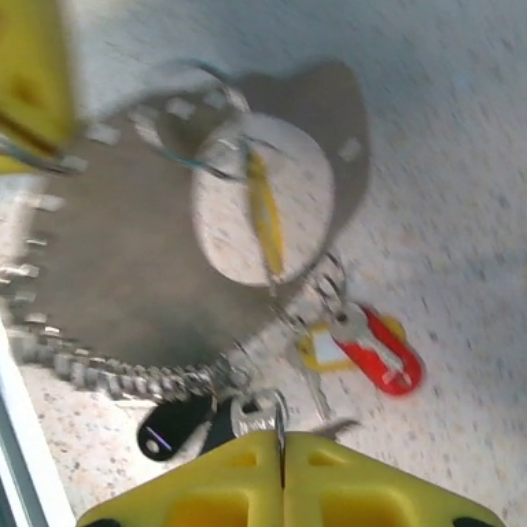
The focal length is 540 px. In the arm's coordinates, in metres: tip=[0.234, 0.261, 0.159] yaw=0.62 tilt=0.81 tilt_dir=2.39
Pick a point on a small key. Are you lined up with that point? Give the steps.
Small key: pixel (386, 357)
Spot straight below the gripper: (354, 452)
Gap right in the picture ~ 0.016 m
Gap up in the picture ~ 0.040 m
Picture right, in the arm's axes = (cos(yaw), sin(yaw)) = (cos(0.62), sin(0.62)) = (0.814, 0.581)
Picture up, in the arm's axes = (-sin(yaw), cos(yaw)) = (-0.581, 0.814)
Move = gap right * picture right + gap up * picture up = 0.016 * (0.814, 0.581) + 0.040 * (-0.581, 0.814) = (-0.010, 0.042) m
Target = tip + move = (0.234, 0.261) + (-0.010, 0.042) = (0.224, 0.303) m
Distance to move = sqrt((-0.010)**2 + 0.042**2) = 0.043 m
Lined up (within 0.02 m)? 0.043 >= 0.02, so no
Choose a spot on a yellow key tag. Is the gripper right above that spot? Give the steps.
Yellow key tag: pixel (319, 350)
Spot straight below the gripper: (354, 452)
Gap right in the picture ~ -0.015 m
Gap up in the picture ~ 0.045 m
Picture right, in the arm's axes = (cos(yaw), sin(yaw)) = (cos(0.62), sin(0.62)) = (0.814, 0.581)
Picture up, in the arm's axes = (-sin(yaw), cos(yaw)) = (-0.581, 0.814)
Move = gap right * picture right + gap up * picture up = -0.015 * (0.814, 0.581) + 0.045 * (-0.581, 0.814) = (-0.038, 0.028) m
Target = tip + move = (0.234, 0.261) + (-0.038, 0.028) = (0.196, 0.289) m
Distance to move = sqrt((-0.038)**2 + 0.028**2) = 0.047 m
Lined up (within 0.02 m)? 0.047 >= 0.02, so no
